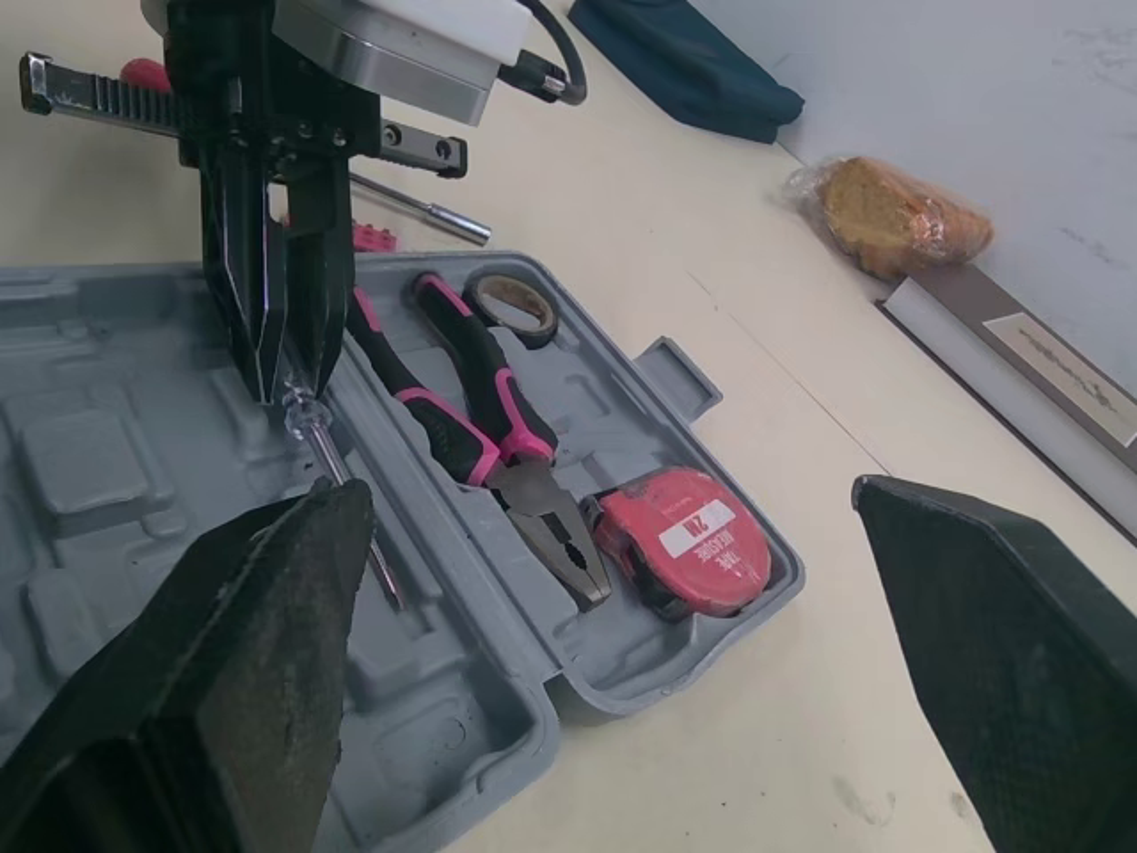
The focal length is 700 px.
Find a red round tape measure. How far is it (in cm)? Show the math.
Location: (684, 541)
Edge pixels: (634, 481), (740, 606)
Span in pixels = sqrt((740 - 634)**2 + (606 - 481)**2) = 164 px
Real span ~ 5.7 cm
Distance from the camera = focal length * real span / span in pixels = 700 * 5.7 / 164 = 24.3 cm
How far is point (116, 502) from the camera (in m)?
0.173
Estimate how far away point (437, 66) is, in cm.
15.1
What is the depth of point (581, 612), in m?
0.221
